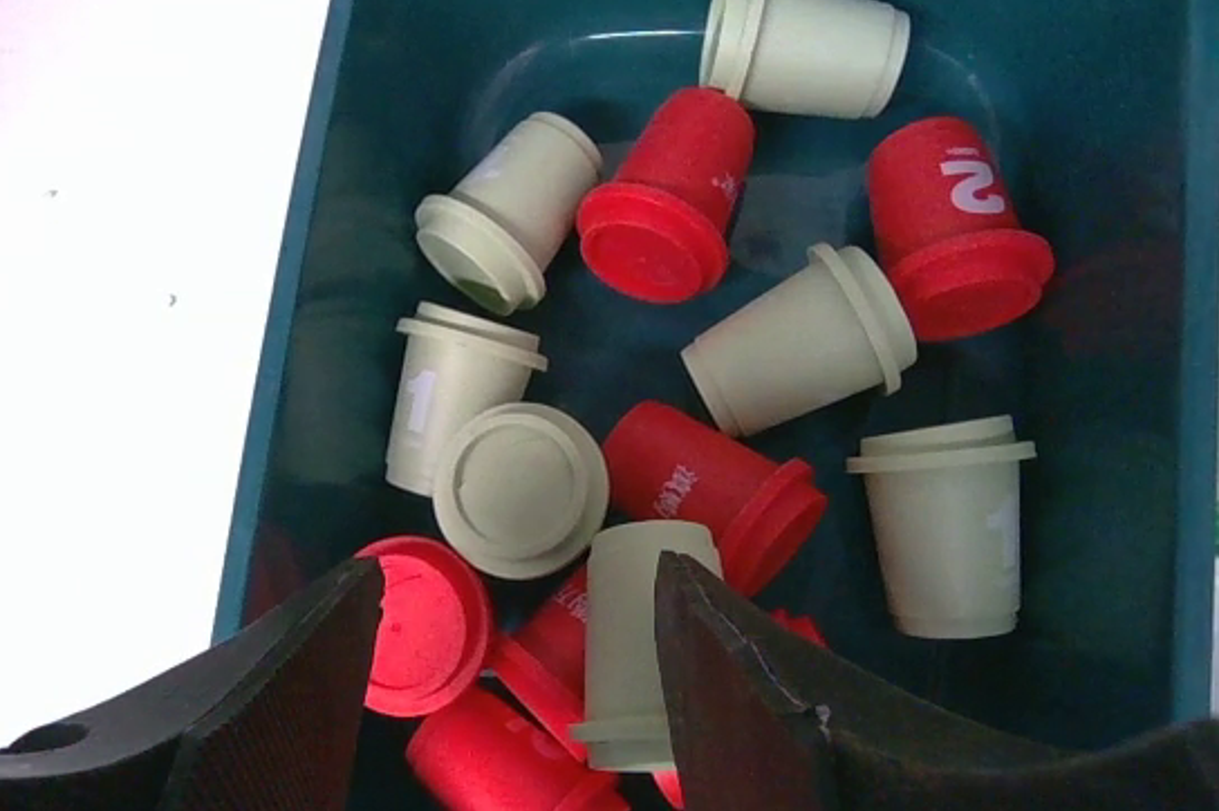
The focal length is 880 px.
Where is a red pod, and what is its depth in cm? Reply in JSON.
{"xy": [653, 225], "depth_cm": 19.2}
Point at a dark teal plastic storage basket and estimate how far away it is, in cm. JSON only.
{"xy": [1076, 43], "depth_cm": 18.0}
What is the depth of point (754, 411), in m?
0.194
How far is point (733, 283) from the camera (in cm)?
22.1
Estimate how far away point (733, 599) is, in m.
0.120
